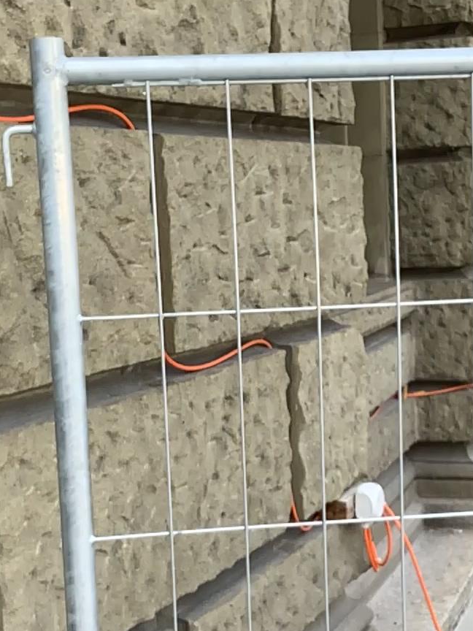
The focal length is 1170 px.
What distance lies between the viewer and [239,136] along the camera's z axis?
282 centimetres

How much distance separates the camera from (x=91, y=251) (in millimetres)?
2279

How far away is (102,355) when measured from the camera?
2222 millimetres

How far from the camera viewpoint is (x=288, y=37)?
2965 millimetres

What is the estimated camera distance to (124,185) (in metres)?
2.28

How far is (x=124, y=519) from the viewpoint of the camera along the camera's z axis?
2236 mm

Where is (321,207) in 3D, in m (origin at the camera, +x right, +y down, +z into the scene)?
(0.22, -0.28, 3.09)

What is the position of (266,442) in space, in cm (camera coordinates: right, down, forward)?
(7, 31, 280)

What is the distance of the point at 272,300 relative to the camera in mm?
2831

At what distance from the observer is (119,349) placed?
2.26m

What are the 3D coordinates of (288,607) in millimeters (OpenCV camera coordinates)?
(132, 736, 2937)

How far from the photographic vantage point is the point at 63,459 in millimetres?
1508
